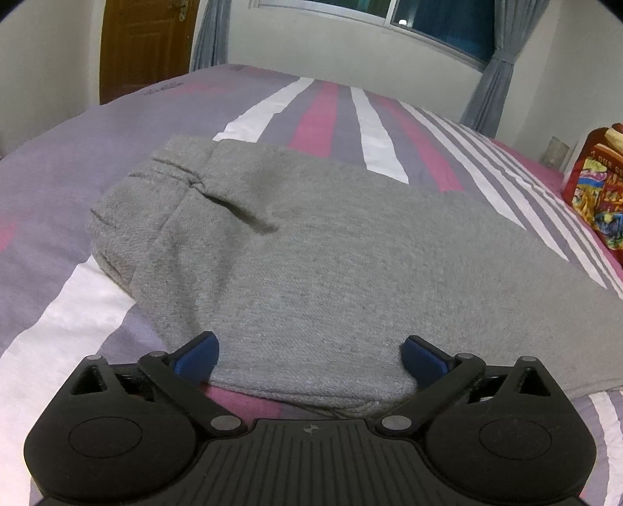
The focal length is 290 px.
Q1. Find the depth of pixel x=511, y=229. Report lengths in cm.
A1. I'd estimate 30.4 centimeters.

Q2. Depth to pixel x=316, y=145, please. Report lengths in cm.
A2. Roughly 35.0 centimeters.

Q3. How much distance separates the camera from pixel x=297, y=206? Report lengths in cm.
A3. It's 22.2 centimeters away.

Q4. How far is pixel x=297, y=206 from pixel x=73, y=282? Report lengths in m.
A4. About 0.175 meters.

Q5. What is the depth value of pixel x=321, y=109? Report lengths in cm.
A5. Close to 51.3 centimeters.

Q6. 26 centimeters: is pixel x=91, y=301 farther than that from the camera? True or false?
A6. False.

